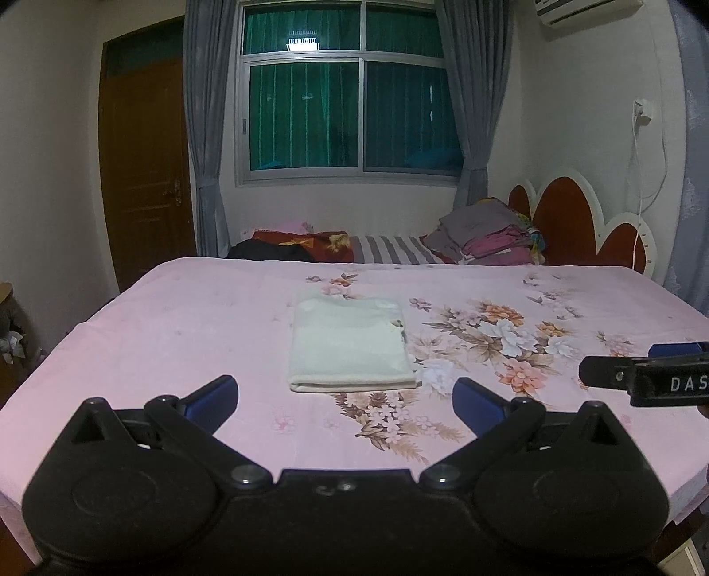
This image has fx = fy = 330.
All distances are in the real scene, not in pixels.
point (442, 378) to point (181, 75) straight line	242.5 cm
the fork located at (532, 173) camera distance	no fork in this image
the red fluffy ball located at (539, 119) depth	red fluffy ball not found
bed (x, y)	(177, 319)
